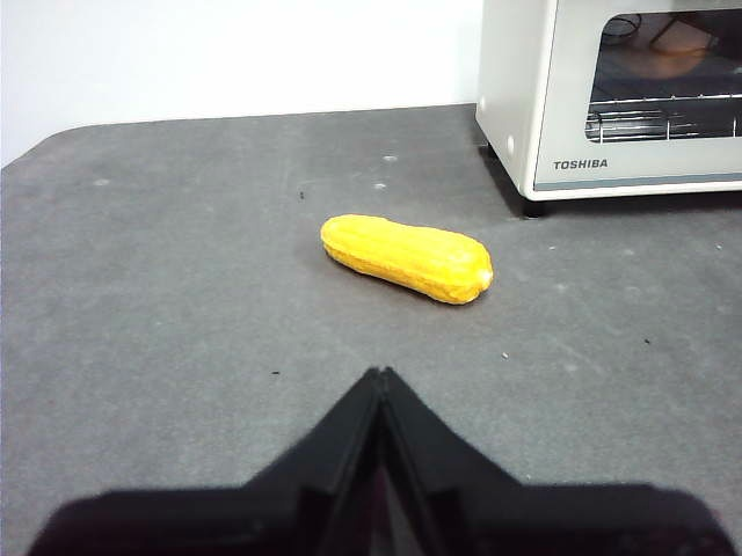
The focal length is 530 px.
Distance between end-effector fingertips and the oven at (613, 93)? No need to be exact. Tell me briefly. Roughly 34 cm.
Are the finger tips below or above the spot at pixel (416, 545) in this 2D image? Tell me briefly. In the 2D image, the finger tips are above the spot at pixel (416, 545).
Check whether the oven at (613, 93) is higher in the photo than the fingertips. Yes.
